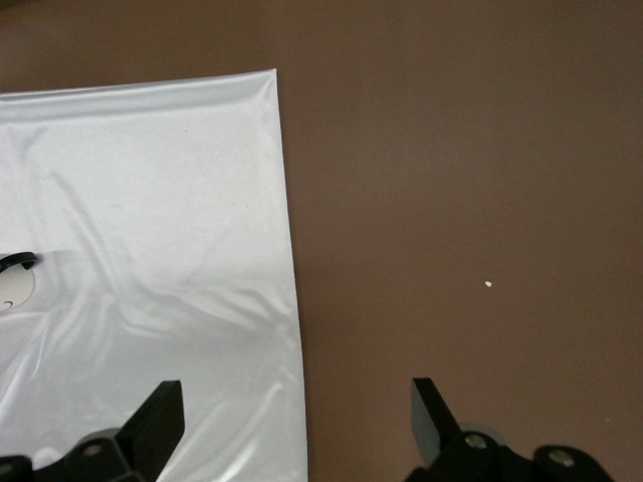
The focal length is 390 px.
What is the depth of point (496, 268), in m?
0.60
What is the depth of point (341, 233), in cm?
60.3
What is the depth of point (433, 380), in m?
0.62
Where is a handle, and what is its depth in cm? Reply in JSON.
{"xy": [25, 258], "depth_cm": 61.4}
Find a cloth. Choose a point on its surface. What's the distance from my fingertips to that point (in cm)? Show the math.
Where the fingertips would meet: pixel (298, 384), depth ≈ 16.4 cm
Cloth: pixel (144, 190), depth ≈ 61.1 cm
Forward = object depth - fingertip depth = 61.1 - 16.4 = 44.7 cm
Right of the fingertips ≈ -27.3 cm
Down from the fingertips ≈ -14.2 cm
Total distance = sqrt(forward^2 + right^2 + down^2) = sqrt(44.7^2 + (-27.3)^2 + (-14.2)^2) = 54.3 cm
